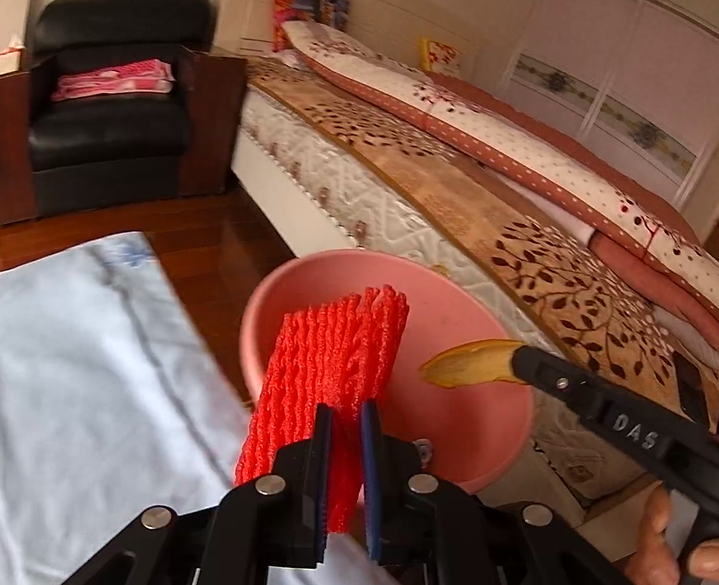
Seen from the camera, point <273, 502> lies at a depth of 7.2 centimetres.
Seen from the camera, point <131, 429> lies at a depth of 18.3 centimetres.
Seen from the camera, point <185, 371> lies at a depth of 21.8 centimetres.
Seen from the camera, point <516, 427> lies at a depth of 24.5 centimetres.
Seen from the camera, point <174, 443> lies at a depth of 18.5 centimetres.
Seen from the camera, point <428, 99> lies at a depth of 88.2 centimetres.
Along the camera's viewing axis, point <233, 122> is 115.2 centimetres out.
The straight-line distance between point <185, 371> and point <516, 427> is 23.7 centimetres.
